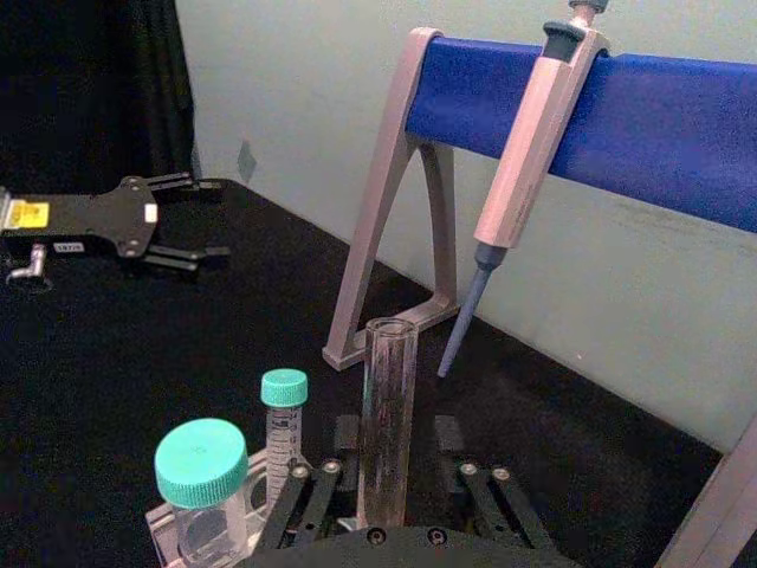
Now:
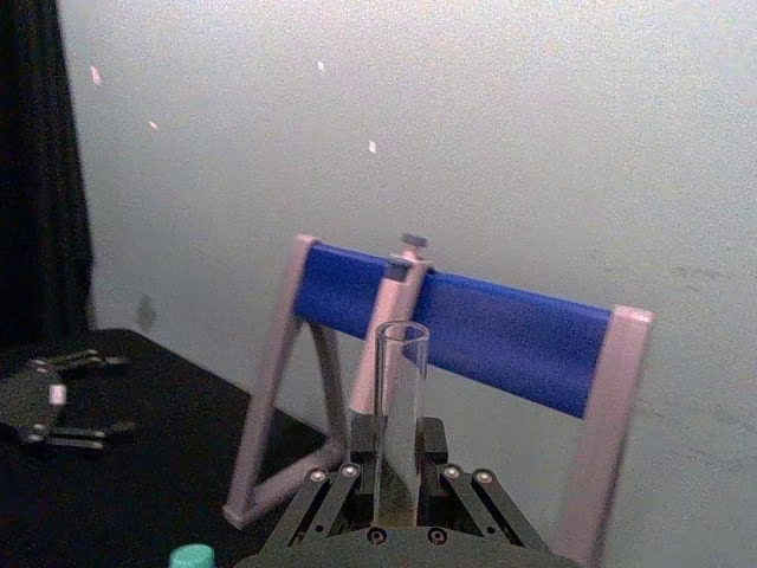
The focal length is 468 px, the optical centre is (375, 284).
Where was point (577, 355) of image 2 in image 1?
out of view
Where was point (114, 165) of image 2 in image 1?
out of view
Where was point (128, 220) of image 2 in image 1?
[223, 57]
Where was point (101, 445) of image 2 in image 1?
[195, 267]
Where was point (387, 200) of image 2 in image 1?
out of view
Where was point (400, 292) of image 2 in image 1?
[560, 78]
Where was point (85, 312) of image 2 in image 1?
[191, 165]
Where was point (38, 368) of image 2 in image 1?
[132, 186]
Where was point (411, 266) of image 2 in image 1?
[580, 38]
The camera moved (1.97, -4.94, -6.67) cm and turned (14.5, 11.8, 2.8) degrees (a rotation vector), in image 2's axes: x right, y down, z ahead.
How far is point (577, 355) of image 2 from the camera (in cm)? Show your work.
Match in image 1: out of view, so can't triangulate
Depth by eye ≈ 28.7 cm
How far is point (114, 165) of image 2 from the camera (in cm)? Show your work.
Match in image 1: out of view, so can't triangulate
Depth by eye ≈ 82.6 cm
